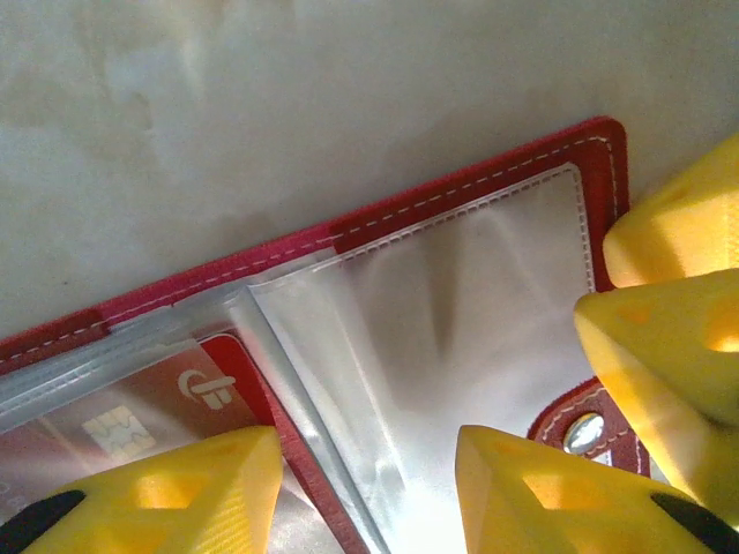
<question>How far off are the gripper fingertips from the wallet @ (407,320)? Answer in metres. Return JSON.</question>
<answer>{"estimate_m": 0.027}</answer>
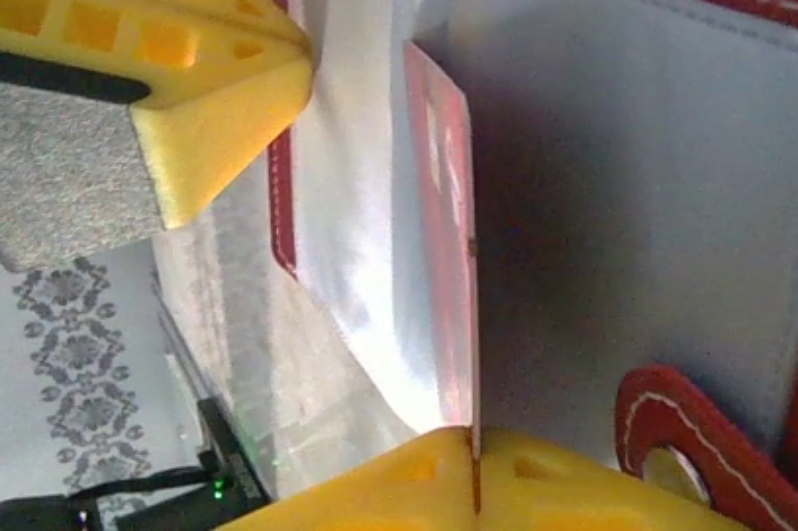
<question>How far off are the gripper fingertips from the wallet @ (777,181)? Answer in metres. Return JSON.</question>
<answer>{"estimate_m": 0.050}</answer>
